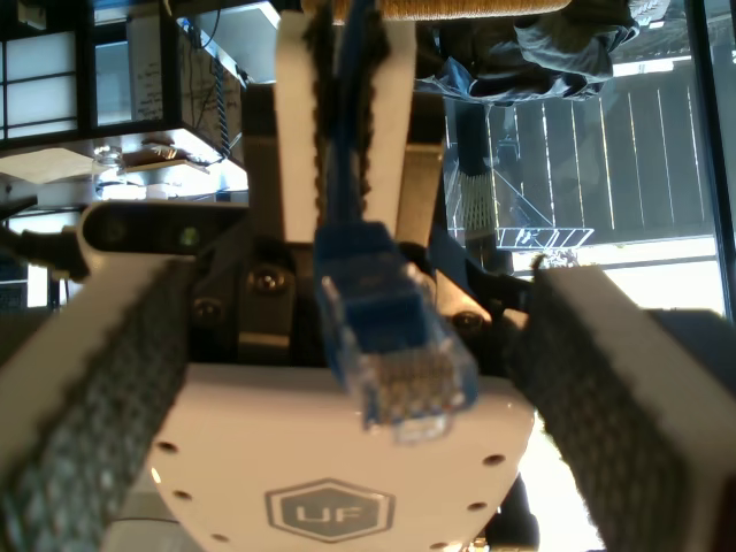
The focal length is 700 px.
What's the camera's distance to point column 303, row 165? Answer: 113 millimetres
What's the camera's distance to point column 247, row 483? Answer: 126 millimetres
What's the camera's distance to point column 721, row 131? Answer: 2381 millimetres
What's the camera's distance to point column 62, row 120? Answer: 2387 millimetres
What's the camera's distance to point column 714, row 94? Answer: 2356 millimetres
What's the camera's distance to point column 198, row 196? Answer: 2130 millimetres
